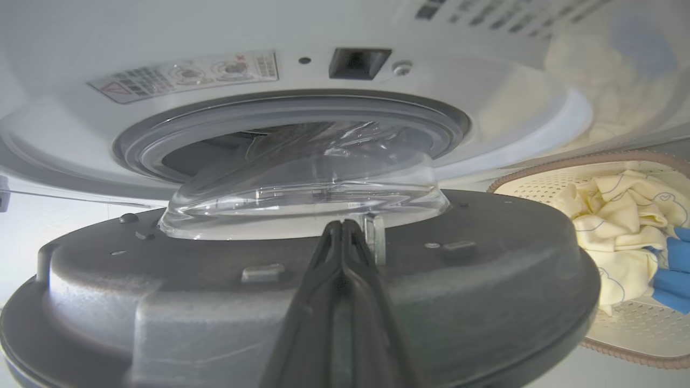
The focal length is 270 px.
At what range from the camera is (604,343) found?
0.315 m

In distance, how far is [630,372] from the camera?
0.387 meters

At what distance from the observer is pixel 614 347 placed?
0.305 meters

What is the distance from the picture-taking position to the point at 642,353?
0.932ft

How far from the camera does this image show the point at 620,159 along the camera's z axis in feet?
1.012
